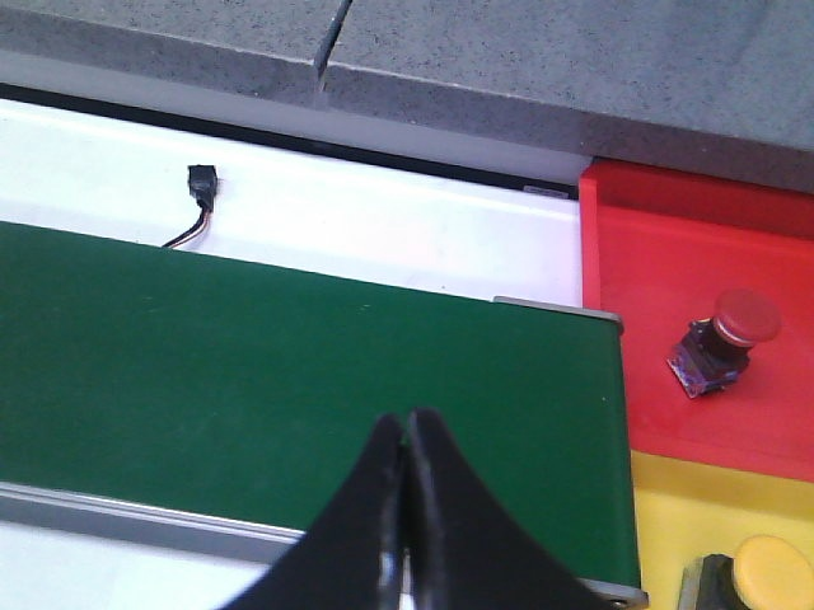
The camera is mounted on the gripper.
- State the lateral offset of the red tray at (663, 381) with respect to the gripper tips. Round it. Reply in plain English.
- Close to 0.17 m to the right.
- gripper pushed 0.09 m where it points... still short of the green belt at (256, 367)?
- yes
- Relative to my fingertips, how far to the side is the green belt at (256, 367)? Round it. Reply in plain English.
- For the green belt at (256, 367): 0.08 m to the left.
- please estimate depth for the red button at (726, 333)
Round it. Reply in plain English.
- The depth is 0.38 m.
